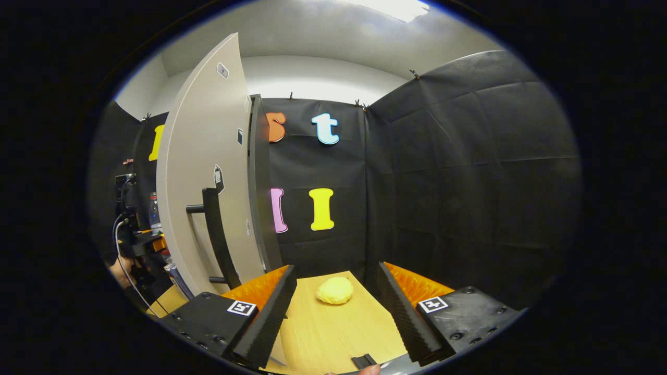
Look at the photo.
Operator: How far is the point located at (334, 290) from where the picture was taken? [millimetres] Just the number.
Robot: 524
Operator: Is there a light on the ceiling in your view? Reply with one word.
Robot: Yes
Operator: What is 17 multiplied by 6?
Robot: 17 multiplied by 6 is 102.
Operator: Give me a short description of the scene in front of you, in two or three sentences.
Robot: Between my two gripper fingers, a crumpled yellow item rests on a light wooden surface. A pale door or panel with dark handles stands on the left, and black sheeting covers the walls behind. Several colourful letter-like shapes are fixed to the sheeting.
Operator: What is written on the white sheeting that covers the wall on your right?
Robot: The sheeting is black, with no visible writing.
